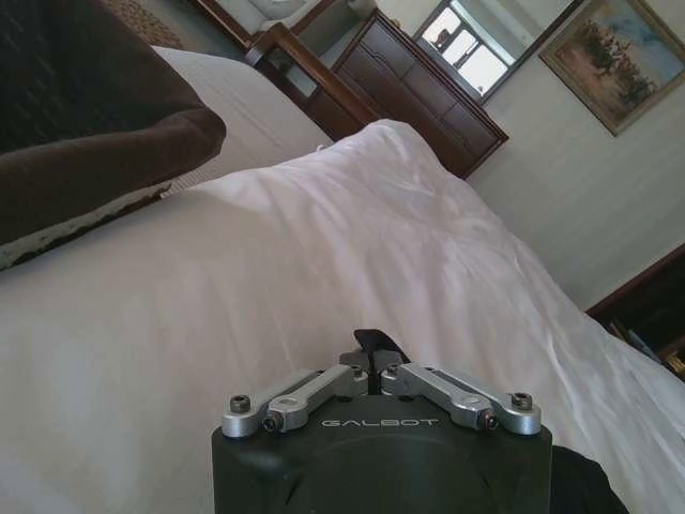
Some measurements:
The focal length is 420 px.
Camera distance of the spot at (257, 202) (m)? Answer: Its depth is about 0.30 m.
Estimate how far the spot at (654, 200) lies from the spot at (603, 164) in the physical scene. Use m. Answer: About 0.46 m apart.
Estimate the distance from the camera to the spot at (623, 140). Use m. Answer: That's 2.89 m.
